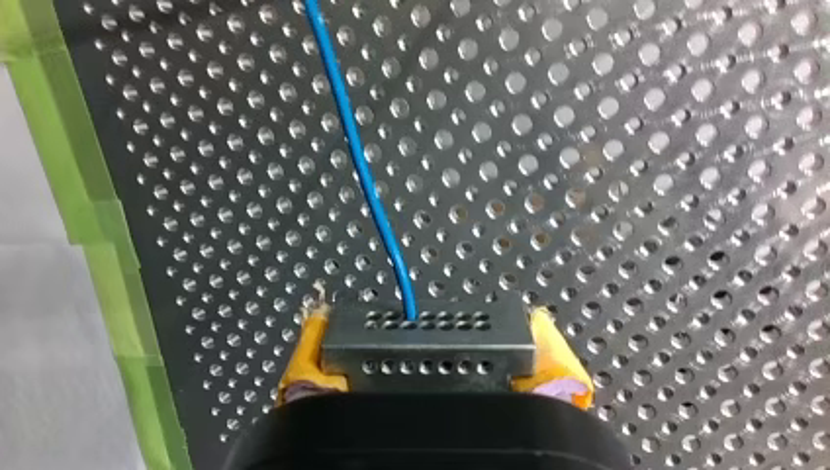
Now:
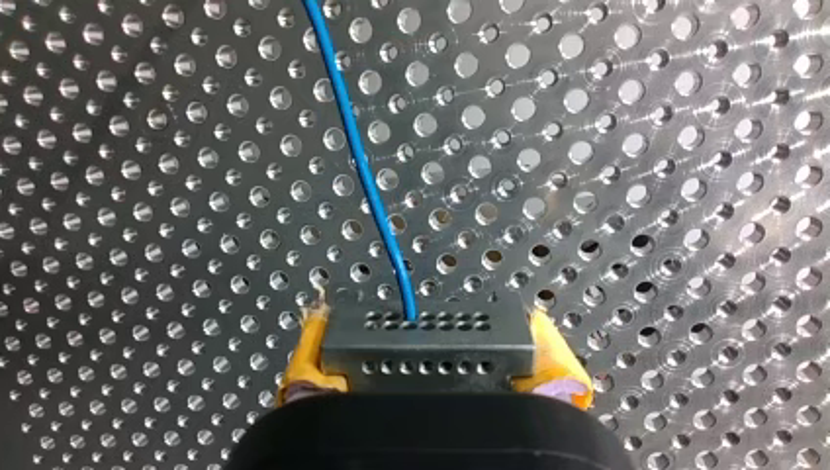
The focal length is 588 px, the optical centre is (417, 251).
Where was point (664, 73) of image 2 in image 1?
[789, 154]
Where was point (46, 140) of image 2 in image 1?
[252, 210]
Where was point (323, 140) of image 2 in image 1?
[486, 209]
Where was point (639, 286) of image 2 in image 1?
[764, 329]
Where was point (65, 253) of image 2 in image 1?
[265, 299]
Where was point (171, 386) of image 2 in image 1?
hidden
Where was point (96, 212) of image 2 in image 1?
[293, 267]
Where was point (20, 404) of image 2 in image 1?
[220, 419]
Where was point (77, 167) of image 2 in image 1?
[278, 232]
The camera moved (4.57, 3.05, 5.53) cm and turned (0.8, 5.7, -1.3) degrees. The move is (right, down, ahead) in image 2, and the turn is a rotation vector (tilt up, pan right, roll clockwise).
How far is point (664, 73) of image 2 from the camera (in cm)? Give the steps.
Match in image 1: (789, 154)
Lens distortion: small
Corrected for the turn = (789, 154) rotated by (-0.8, -5.7, 1.3) degrees = (713, 175)
Parallax in y = 175 - 73 = 102 px
Pixels from centre = 175 - 251 = -76 px
Depth = (focal length * move down - pixels from centre * move ahead) / parallax = (588 * 3.05 - (-76) * 5.53) / 102 = (1793.4 - (-420.28)) / 102 = 2213.68 / 102 = 21.7 cm
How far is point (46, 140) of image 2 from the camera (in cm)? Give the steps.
Match in image 1: (252, 210)
Lens distortion: small
Corrected for the turn = (252, 210) rotated by (-0.8, -5.7, 1.3) degrees = (188, 212)
Parallax in x = 188 - 46 = 142 px
Pixels from centre = 188 - 417 = -229 px
Depth = (focal length * move right - pixels from centre * move ahead) / parallax = (588 * 4.57 - (-229) * 5.53) / 142 = (2687.16 - (-1266.37)) / 142 = 3953.53 / 142 = 27.8 cm
